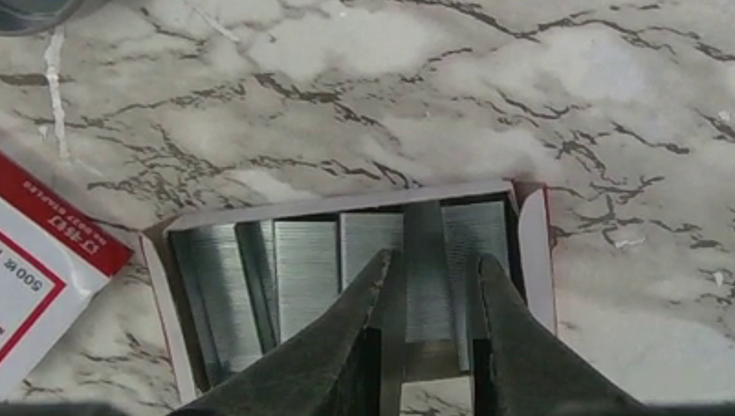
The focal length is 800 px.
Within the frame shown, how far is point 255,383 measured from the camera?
0.292ft

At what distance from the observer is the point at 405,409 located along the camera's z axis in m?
0.179

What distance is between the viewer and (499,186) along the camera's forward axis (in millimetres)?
156

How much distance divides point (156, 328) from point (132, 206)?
28mm

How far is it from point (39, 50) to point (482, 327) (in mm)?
103

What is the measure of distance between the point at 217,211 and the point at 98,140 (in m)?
0.026

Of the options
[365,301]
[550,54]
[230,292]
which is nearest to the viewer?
[365,301]

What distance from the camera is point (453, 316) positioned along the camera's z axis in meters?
0.165

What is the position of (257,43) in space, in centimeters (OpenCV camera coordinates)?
(-2.0, -3.1, 15.2)

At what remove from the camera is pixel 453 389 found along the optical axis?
0.176 metres

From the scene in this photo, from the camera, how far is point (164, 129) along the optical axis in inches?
6.29

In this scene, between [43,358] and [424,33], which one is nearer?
[424,33]

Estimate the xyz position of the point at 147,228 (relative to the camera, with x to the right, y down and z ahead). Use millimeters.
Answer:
(-44, 4, 168)

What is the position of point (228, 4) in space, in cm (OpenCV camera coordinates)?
(-2.5, -3.8, 15.0)

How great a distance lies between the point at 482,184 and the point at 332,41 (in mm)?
40

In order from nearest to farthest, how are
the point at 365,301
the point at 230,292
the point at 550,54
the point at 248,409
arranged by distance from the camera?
the point at 248,409 < the point at 365,301 < the point at 550,54 < the point at 230,292

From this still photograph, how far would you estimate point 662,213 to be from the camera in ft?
0.513

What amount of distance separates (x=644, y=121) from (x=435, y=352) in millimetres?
64

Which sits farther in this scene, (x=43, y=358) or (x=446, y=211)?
(x=43, y=358)

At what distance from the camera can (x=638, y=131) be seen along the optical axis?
0.495 feet

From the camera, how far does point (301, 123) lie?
0.157m

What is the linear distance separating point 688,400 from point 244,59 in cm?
12.0
